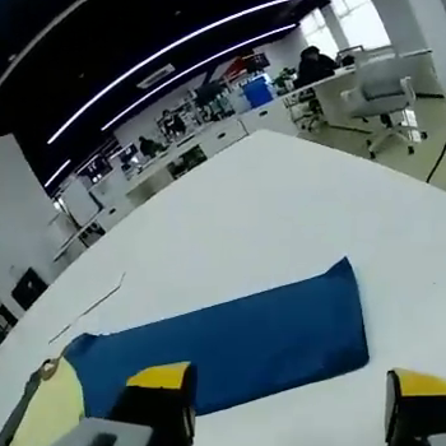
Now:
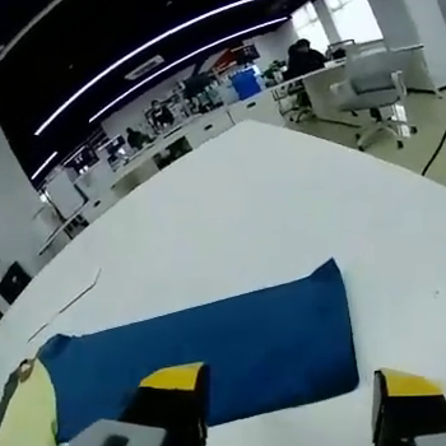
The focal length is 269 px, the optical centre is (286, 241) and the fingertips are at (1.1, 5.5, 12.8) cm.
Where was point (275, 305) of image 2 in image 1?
[290, 301]
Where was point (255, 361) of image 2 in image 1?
[271, 350]
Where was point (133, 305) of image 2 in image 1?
[157, 305]
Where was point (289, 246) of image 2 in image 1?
[304, 248]
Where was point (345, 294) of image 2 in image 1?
[357, 289]
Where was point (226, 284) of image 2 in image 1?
[244, 284]
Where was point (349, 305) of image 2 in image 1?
[361, 297]
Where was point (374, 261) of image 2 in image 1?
[381, 260]
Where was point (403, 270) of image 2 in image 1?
[408, 267]
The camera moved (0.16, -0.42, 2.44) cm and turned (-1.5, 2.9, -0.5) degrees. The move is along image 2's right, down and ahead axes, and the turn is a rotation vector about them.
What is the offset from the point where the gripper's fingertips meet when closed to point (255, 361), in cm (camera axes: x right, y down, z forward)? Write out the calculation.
Match in image 1: (271, 350)
Lens distortion: too large to triangulate
Depth ~ 17.0 cm
Right of the camera ~ -2.1 cm
Down from the camera ~ 8.2 cm
Offset = (right, down, depth) - fingertips = (-2.1, 8.2, 17.0) - (1.1, 5.5, 12.8) = (-3.2, 2.7, 4.2) cm
If I closed now, would that point be between the fingertips? no
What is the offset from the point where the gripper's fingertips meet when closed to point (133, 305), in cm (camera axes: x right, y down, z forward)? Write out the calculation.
Match in image 1: (157, 305)
Lens distortion: too large to triangulate
Depth ~ 28.9 cm
Right of the camera ~ -19.0 cm
Down from the camera ~ 7.9 cm
Offset = (right, down, depth) - fingertips = (-19.0, 7.9, 28.9) - (1.1, 5.5, 12.8) = (-20.1, 2.4, 16.1) cm
If I closed now, would that point be between the fingertips? no
